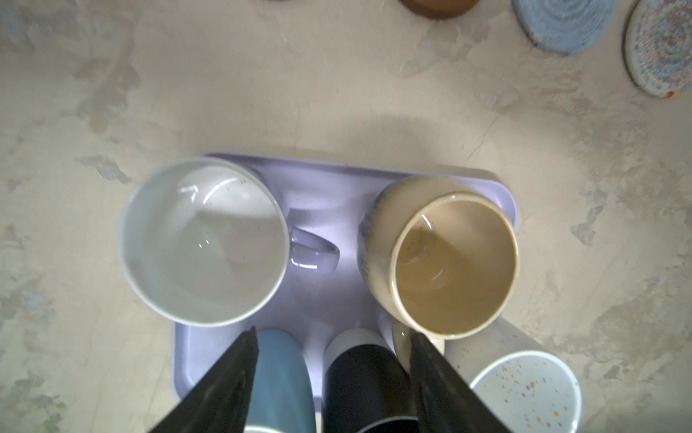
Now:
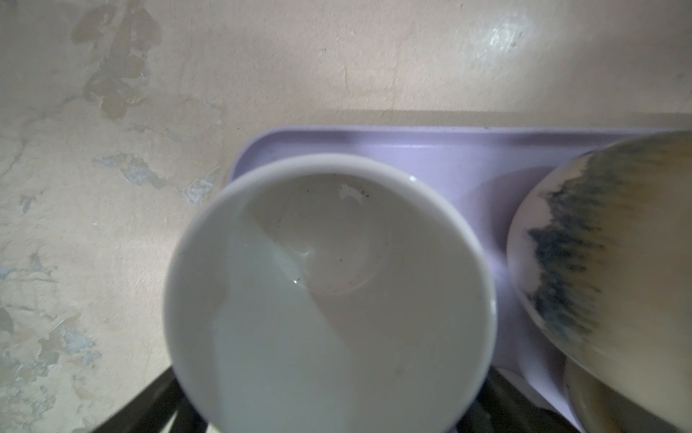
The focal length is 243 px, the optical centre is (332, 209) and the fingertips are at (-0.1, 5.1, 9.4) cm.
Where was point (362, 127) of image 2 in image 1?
[273, 156]
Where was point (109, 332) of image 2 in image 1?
[66, 293]
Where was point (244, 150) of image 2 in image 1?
[190, 162]
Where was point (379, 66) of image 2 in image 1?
[286, 120]
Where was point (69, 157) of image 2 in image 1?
[55, 155]
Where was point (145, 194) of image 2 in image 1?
[113, 187]
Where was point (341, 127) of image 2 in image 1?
[259, 154]
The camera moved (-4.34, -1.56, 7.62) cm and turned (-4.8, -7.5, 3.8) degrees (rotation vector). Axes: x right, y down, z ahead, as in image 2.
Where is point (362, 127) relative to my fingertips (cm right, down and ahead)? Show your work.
In image 1: (273, 156)
Lens distortion: small
With the camera's turn undone = (273, 156) rotated by (4.8, 7.5, -3.8) degrees = (301, 139)
Parallax in x = 301 − 362 = -61 px
Pixels from centre = 301 − 332 = -31 px
Depth = (focal length × move right − pixels from centre × move ahead) ÷ parallax = (243 × (-4.34) − (-31) × 7.62) ÷ (-61) = (-1054.62 − (-236.22)) ÷ (-61) = -818.4 ÷ (-61) = 13.4 cm
Right of the camera ≈ 1.6 cm
Down from the camera ≈ -4.2 cm
Offset = (right, down, depth) − fingertips = (1.6, -4.2, 13.4) − (-0.1, 5.1, 9.4) = (1.7, -9.3, 4.0) cm
Is that point where the fingertips would close? no
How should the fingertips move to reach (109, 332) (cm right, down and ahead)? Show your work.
In image 1: (66, 293)
Lens distortion: small
With the camera's turn undone = (66, 293) rotated by (4.8, 7.5, -3.8) degrees = (137, 276)
Parallax in y = 276 − 332 = -56 px
Pixels from centre = 276 − 209 = 67 px
Depth = (focal length × move down − pixels from centre × move ahead) ÷ parallax = (243 × (-1.56) − 67 × 7.62) ÷ (-56) = (-379.08 − 510.54) ÷ (-56) = -889.62 ÷ (-56) = 15.9 cm
Right of the camera ≈ -14.6 cm
Down from the camera ≈ 7.6 cm
Offset = (right, down, depth) − fingertips = (-14.6, 7.6, 15.9) − (-0.1, 5.1, 9.4) = (-14.5, 2.5, 6.5) cm
Is that point where the fingertips would close? no
